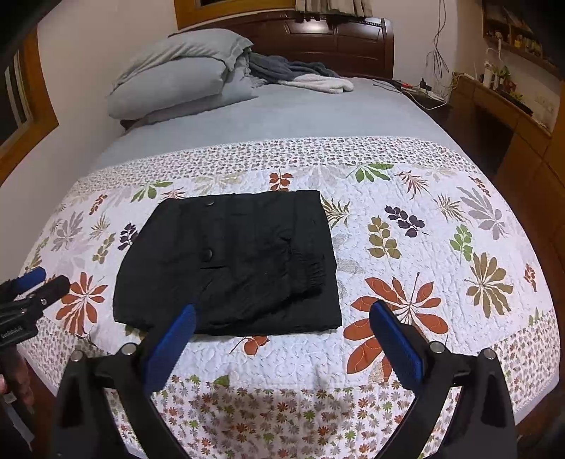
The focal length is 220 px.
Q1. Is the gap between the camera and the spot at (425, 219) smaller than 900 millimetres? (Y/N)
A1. Y

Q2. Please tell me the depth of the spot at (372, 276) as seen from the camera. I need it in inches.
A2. 12.4 inches

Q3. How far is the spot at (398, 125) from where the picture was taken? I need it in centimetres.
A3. 67.6 centimetres

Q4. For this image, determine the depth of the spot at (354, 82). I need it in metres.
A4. 1.122 metres

